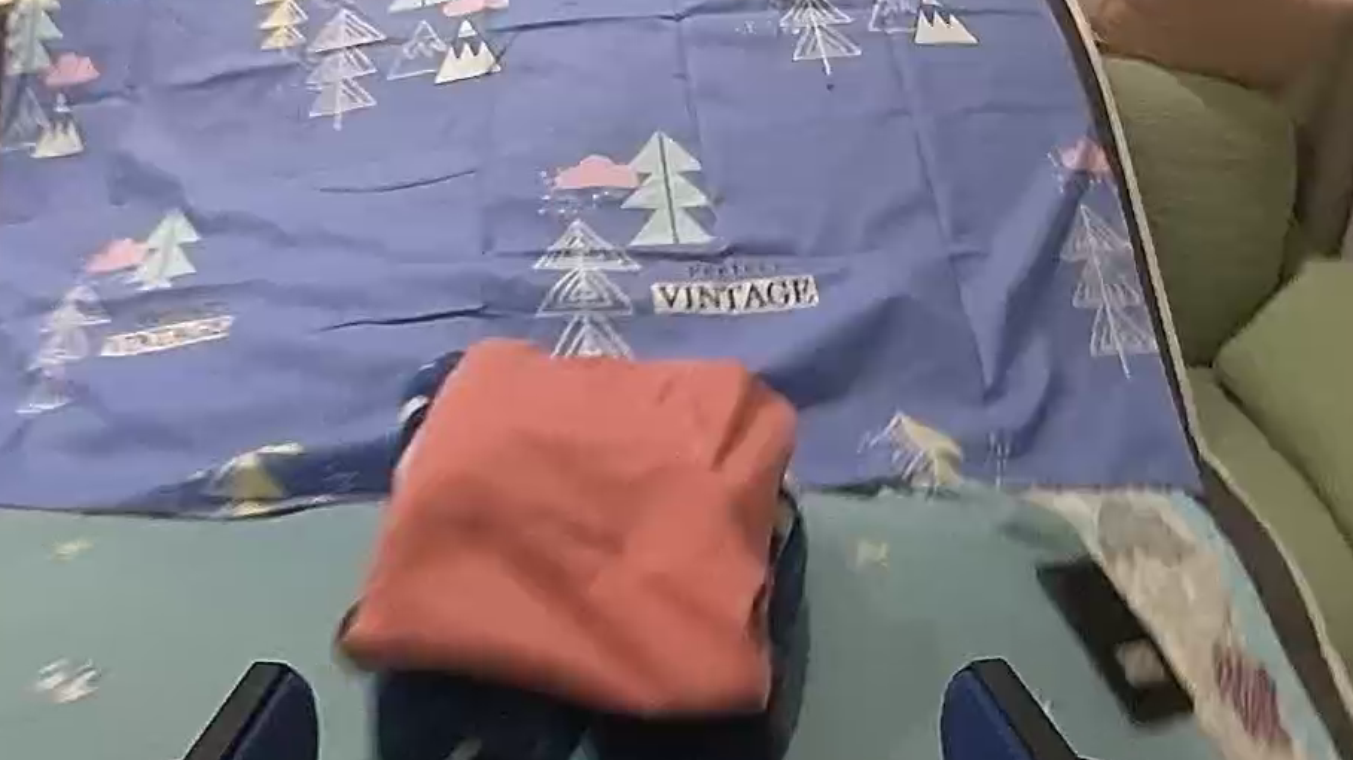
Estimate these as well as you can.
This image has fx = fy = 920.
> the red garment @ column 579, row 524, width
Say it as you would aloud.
eighteen centimetres
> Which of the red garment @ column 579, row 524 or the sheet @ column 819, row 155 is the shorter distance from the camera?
the red garment
